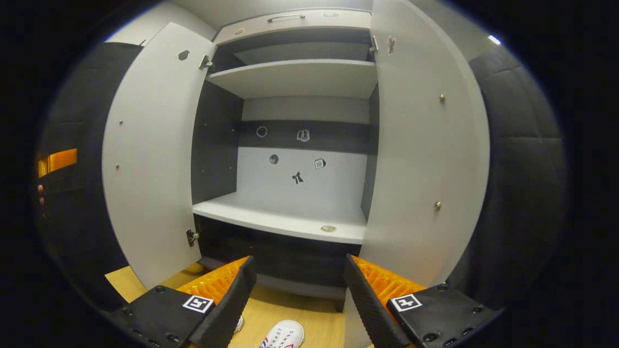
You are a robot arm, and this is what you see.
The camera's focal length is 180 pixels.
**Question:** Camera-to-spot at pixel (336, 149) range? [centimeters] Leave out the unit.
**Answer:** 61.0

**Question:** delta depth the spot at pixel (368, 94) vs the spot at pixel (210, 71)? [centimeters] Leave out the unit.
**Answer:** 11.6

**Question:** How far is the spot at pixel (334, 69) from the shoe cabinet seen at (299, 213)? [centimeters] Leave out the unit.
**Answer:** 46.1

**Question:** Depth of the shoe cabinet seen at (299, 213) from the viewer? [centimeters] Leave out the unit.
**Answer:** 49.7

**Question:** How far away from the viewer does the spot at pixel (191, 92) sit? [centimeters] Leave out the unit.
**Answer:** 36.3

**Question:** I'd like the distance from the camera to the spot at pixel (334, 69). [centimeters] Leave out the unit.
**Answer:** 38.0

